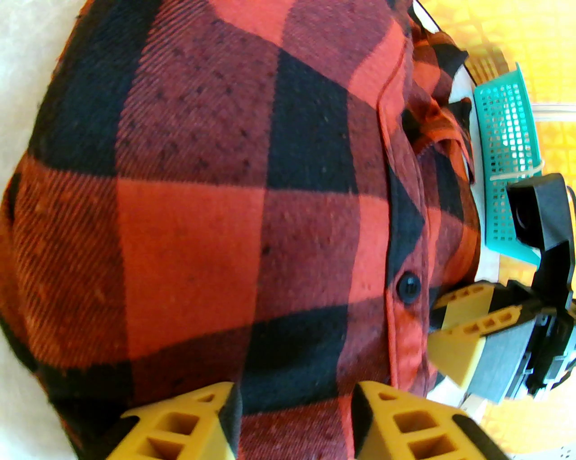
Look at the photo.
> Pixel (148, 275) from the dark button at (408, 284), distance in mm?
103 mm
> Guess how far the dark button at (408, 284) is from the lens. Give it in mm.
123 mm
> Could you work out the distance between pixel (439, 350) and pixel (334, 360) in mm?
82 mm
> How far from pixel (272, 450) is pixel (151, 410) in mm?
53 mm
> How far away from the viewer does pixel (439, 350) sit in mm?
148 mm
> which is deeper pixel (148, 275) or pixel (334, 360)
pixel (334, 360)
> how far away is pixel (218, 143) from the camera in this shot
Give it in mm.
75 mm
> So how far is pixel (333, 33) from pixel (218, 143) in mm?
72 mm
